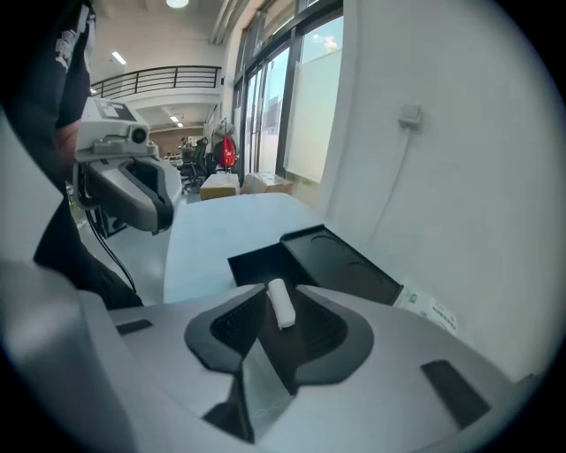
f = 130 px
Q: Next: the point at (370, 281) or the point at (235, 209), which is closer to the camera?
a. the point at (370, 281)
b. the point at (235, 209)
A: a. the point at (370, 281)
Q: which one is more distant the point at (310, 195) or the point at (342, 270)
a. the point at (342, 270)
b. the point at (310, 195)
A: b. the point at (310, 195)
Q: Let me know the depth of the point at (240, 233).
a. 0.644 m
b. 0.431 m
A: b. 0.431 m
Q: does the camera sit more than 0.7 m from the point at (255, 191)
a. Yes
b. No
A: a. Yes
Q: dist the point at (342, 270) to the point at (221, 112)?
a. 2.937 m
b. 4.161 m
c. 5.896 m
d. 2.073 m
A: b. 4.161 m
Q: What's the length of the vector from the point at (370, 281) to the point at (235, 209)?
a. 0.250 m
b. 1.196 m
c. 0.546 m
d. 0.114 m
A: c. 0.546 m
